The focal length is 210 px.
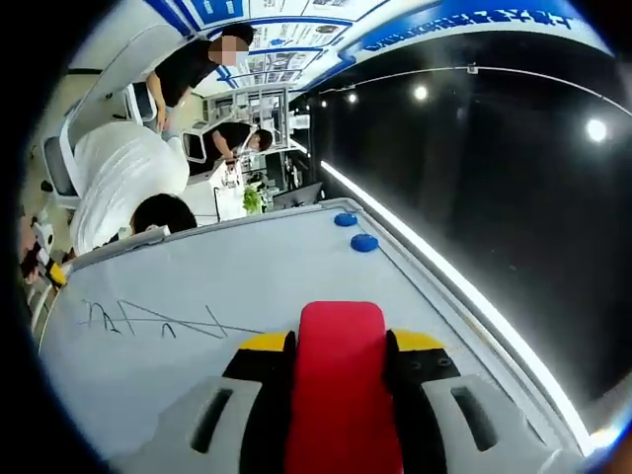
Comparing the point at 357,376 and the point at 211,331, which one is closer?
the point at 357,376

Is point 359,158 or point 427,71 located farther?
point 359,158

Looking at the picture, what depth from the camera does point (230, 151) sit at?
67.69 inches

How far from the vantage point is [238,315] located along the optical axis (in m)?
0.135

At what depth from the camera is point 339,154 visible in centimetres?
369.7

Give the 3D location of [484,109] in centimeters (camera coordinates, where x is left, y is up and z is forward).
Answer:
(-127.6, 110.9, 116.4)

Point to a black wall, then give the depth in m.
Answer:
[494,178], 1.299 m

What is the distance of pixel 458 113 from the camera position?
4.662ft

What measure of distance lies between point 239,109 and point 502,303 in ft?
18.140

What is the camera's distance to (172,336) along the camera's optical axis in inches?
4.34

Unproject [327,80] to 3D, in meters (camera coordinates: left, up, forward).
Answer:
(0.133, 3.081, 3.188)

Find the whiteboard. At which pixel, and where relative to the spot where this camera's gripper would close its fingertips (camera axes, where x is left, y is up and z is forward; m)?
(247, 276), offset (0.087, 0.023, 0.042)

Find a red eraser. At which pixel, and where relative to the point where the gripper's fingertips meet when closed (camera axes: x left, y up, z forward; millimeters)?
(341, 395), offset (8, -14, -54)

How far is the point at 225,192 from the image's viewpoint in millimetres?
1895

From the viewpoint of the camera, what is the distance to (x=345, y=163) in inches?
140.48

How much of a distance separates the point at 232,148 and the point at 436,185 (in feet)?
6.838

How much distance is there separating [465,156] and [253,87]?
3835 mm

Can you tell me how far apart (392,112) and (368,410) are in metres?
2.825

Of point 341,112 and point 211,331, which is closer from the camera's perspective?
point 211,331

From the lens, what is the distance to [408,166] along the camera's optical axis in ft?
7.336
